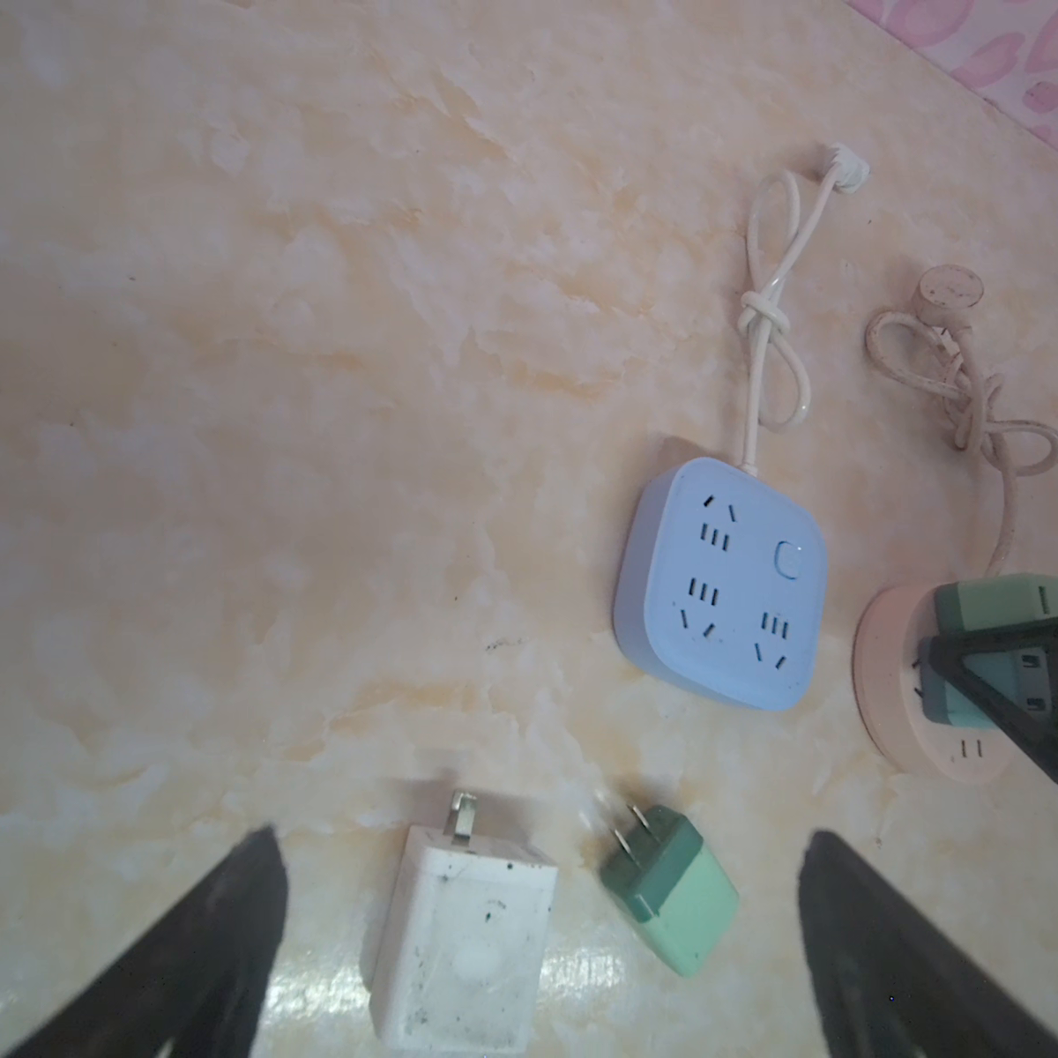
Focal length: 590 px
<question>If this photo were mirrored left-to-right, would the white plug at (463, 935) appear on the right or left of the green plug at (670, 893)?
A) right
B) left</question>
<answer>A)</answer>
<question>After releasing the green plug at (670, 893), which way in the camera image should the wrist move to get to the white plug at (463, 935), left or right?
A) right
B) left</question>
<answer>B)</answer>
